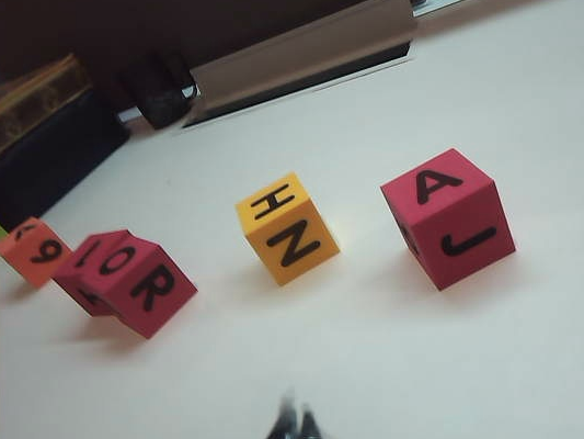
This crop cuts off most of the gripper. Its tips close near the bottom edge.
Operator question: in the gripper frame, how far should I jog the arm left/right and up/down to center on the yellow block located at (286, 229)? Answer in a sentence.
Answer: In the end effector's frame, pointing the fingers straight at the yellow block located at (286, 229) calls for a shift of 0.035 meters to the left and 0.093 meters down.
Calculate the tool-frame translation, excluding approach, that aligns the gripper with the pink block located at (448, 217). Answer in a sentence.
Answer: To center the pink block located at (448, 217) on the tool axis, the gripper moves 0.060 meters to the right and 0.050 meters down.
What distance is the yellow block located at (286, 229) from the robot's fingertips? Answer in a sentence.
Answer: The fingertips are 0.241 meters from the yellow block located at (286, 229).
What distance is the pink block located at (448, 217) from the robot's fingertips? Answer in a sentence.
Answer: The fingertips are 0.183 meters from the pink block located at (448, 217).
